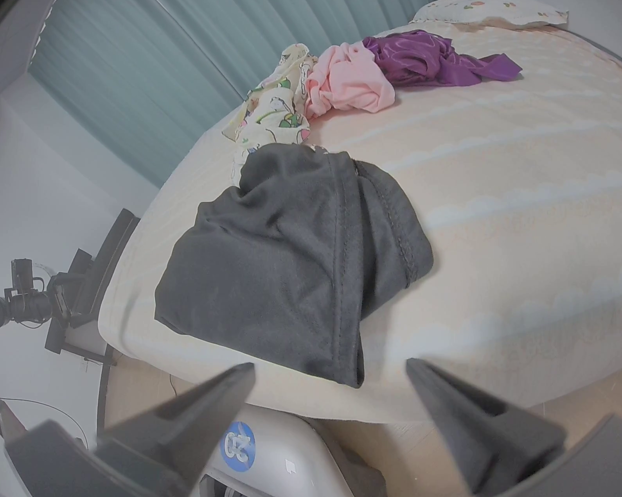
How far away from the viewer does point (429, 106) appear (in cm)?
19.7

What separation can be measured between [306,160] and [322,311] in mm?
106

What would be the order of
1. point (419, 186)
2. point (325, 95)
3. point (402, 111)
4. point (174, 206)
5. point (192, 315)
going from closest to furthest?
point (419, 186) < point (192, 315) < point (402, 111) < point (325, 95) < point (174, 206)

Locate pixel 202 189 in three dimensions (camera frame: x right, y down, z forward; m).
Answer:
(-0.260, -0.143, 0.451)

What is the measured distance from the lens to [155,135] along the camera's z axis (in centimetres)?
163.2

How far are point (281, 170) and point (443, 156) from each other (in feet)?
0.457

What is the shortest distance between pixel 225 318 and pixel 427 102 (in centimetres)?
33.1

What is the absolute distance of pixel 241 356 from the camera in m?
0.153

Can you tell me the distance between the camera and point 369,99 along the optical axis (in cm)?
23.2

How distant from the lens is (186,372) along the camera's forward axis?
20.2 centimetres

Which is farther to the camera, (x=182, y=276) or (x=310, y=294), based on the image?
(x=182, y=276)

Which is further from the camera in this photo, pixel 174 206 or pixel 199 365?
pixel 174 206

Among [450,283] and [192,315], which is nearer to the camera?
[450,283]

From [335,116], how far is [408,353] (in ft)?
1.109

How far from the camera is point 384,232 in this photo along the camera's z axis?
4.52 inches

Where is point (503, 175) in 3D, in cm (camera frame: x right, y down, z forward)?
(14.5, -5.9, 11.1)

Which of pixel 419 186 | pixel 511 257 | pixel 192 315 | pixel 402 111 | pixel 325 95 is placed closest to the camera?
pixel 511 257

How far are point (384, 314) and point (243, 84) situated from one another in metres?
1.861

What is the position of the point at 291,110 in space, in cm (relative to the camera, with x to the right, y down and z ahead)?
(-2.9, -19.0, 25.0)

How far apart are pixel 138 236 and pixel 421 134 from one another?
1009mm

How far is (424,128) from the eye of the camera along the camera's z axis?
18.1 centimetres

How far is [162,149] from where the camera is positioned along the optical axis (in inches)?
70.12

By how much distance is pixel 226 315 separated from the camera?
15.3cm
